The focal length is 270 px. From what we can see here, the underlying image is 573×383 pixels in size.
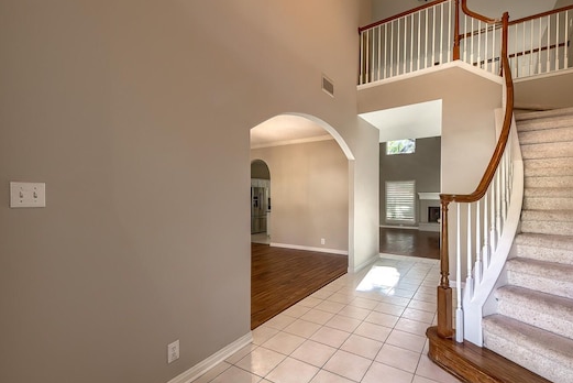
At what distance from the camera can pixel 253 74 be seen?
7.98 feet

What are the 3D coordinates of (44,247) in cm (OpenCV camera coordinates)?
(-111, 25, 139)

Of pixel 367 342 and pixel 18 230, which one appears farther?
pixel 367 342

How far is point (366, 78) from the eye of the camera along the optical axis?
4.37m

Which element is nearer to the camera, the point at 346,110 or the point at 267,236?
the point at 346,110

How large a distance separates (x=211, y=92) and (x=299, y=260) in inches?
153

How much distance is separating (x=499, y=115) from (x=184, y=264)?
12.7 feet

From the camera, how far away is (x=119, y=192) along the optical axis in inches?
64.3

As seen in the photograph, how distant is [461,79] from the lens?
344 cm

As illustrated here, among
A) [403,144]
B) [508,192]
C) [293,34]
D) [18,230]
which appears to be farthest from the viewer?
[403,144]

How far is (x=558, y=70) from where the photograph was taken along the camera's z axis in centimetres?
329

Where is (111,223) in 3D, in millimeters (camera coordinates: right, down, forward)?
(-954, 173, 1609)

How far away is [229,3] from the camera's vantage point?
2204 mm

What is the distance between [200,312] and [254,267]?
9.20 feet

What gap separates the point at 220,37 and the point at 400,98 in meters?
2.90

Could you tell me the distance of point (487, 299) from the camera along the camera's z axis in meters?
1.91

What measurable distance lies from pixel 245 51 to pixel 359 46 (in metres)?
2.92

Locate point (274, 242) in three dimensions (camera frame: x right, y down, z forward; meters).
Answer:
(-0.25, 1.22, 6.68)

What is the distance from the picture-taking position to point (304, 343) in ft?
7.89

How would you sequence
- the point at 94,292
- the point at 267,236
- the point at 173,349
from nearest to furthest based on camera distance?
the point at 94,292
the point at 173,349
the point at 267,236

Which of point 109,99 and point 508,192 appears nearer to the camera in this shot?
point 109,99

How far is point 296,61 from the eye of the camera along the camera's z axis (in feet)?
9.77

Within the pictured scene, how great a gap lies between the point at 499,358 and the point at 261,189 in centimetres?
735
